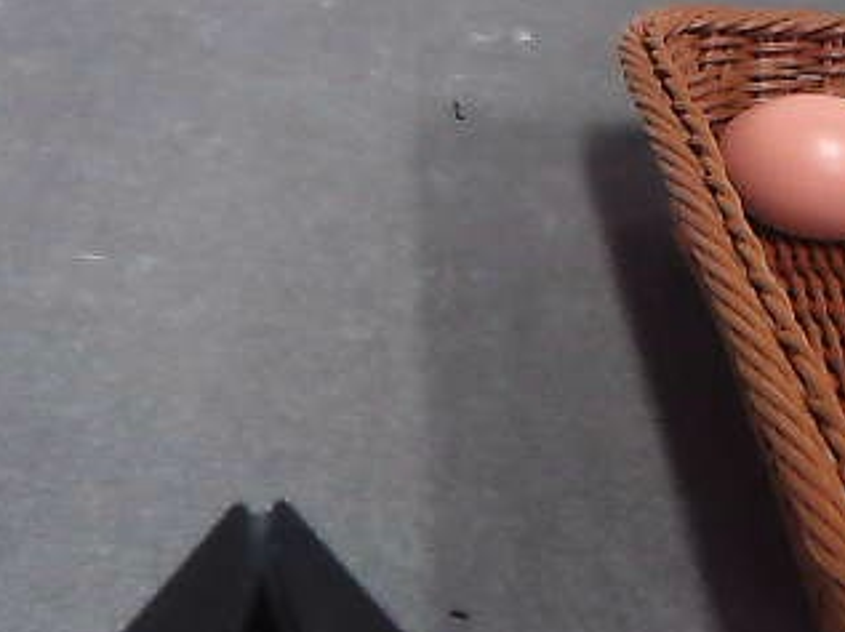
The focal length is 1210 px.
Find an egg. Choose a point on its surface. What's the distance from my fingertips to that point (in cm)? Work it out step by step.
Where the fingertips would meet: at (272, 537), depth ≈ 12.3 cm
Egg: at (825, 166), depth ≈ 35.7 cm
Forward = object depth - fingertip depth = 35.7 - 12.3 = 23.4 cm
Right of the fingertips ≈ 16.4 cm
Down from the fingertips ≈ -5.3 cm
Straight-line distance = √(forward² + right² + down²) = √(23.4² + 16.4² + (-5.3)²) = 29.1 cm
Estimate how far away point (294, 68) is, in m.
0.50
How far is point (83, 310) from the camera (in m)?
0.35
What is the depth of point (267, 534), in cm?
11.4
